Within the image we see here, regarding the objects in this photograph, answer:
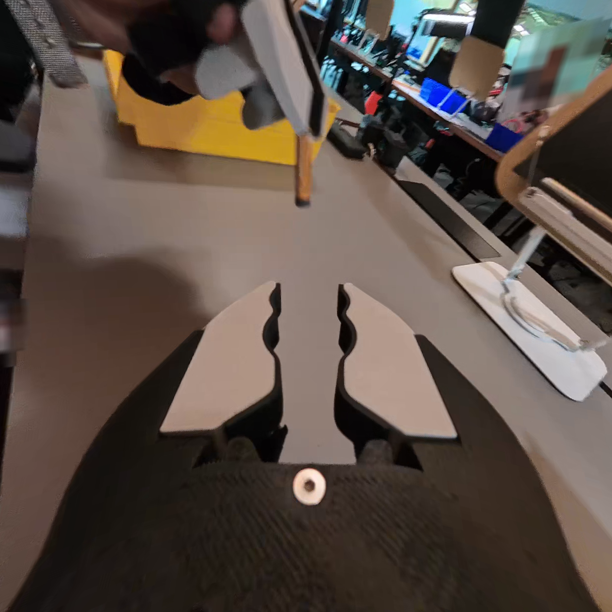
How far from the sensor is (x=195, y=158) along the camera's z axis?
1.225 ft

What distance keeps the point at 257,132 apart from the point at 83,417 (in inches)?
15.50

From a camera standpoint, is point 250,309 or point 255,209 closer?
point 250,309

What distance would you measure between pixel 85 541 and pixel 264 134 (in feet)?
1.49

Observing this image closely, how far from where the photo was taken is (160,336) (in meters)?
0.20

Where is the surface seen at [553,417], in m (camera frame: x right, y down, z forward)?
(0.272, 0.122, 0.294)

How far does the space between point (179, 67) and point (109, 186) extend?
0.607 feet

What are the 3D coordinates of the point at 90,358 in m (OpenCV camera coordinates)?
(-0.141, 0.034, 0.180)

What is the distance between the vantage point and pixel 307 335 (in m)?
0.25

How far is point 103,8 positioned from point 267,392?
0.744ft

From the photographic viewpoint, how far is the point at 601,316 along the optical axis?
2.38 meters

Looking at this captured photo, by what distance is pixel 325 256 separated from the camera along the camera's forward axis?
33.4 cm

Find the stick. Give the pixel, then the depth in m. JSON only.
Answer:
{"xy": [303, 169], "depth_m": 0.152}

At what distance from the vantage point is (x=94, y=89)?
395mm

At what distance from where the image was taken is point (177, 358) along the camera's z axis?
0.08m

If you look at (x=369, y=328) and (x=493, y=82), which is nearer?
(x=369, y=328)

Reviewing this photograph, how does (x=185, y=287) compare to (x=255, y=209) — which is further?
(x=255, y=209)

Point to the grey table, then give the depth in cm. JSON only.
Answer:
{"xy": [198, 240], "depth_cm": 27.8}

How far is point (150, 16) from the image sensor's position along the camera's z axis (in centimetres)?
15.3
